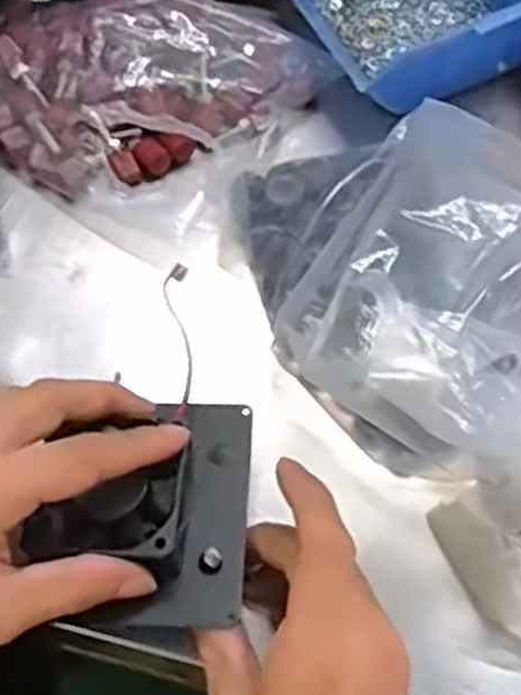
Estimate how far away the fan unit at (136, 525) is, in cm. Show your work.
Opposite edges: (21, 525), (247, 525)
Real size ≈ 9.2 cm
Size in the image = 247 - 21 = 226 px
Focal length ≈ 860 px
Distance from the camera = focal length × real size / size in the image = 860 × 9.2 / 226 = 35.0 cm
